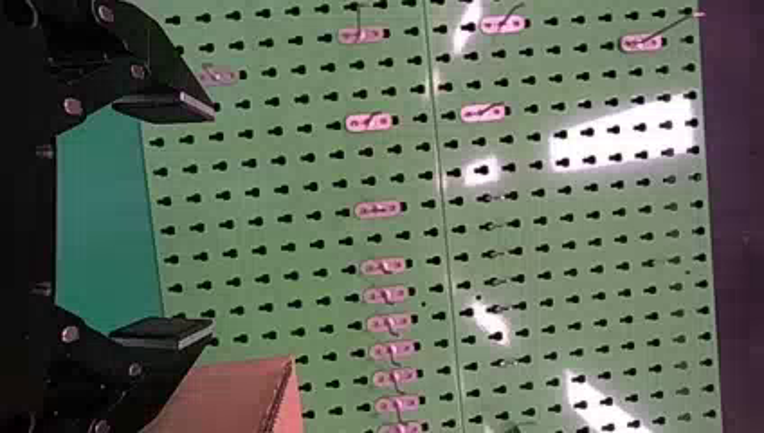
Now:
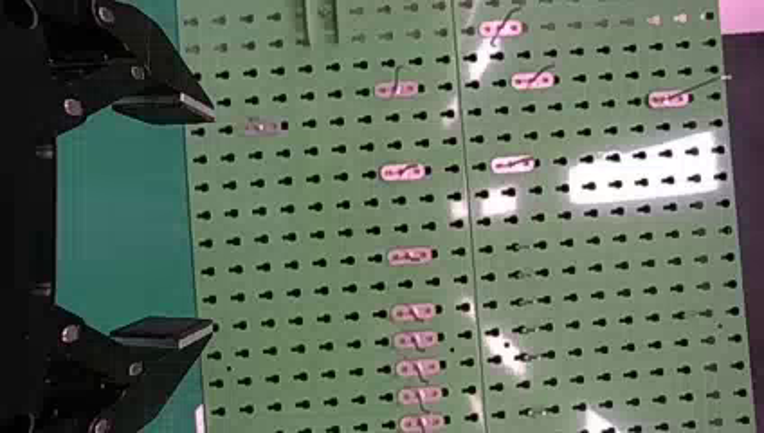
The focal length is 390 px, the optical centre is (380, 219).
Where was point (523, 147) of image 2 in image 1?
[493, 94]
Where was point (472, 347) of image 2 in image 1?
[444, 300]
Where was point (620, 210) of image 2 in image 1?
[592, 159]
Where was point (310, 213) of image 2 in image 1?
[273, 167]
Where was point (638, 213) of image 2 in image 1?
[610, 162]
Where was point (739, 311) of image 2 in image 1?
[706, 258]
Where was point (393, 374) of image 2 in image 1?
[364, 330]
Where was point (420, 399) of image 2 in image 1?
[392, 354]
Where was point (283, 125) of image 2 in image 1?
[241, 74]
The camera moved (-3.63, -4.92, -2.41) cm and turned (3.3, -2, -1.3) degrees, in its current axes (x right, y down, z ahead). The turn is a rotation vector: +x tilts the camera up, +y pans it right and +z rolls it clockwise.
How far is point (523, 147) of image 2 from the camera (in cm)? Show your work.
Same point in image 1: (493, 94)
Lens distortion: small
Corrected for the turn = (493, 94) rotated by (-3.3, 2, 1.3) degrees = (508, 120)
Parallax in y = 120 - 147 = -27 px
Pixels from centre = 120 - 219 = -99 px
Depth = (focal length * move down - pixels from centre * move ahead) / parallax = (390 * (-4.92) - (-99) * (-2.41)) / (-27) = (-1918.8 - 238.59) / (-27) = -2157.39 / (-27) = 79.9 cm
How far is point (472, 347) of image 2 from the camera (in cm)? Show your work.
Same point in image 1: (444, 300)
Lens distortion: small
Corrected for the turn = (444, 300) rotated by (-3.3, 2, 1.3) degrees = (457, 326)
Parallax in y = 326 - 347 = -21 px
Pixels from centre = 326 - 219 = 107 px
Depth = (focal length * move down - pixels from centre * move ahead) / parallax = (390 * (-4.92) - 107 * (-2.41)) / (-21) = (-1918.8 - (-257.87)) / (-21) = -1660.93 / (-21) = 79.1 cm
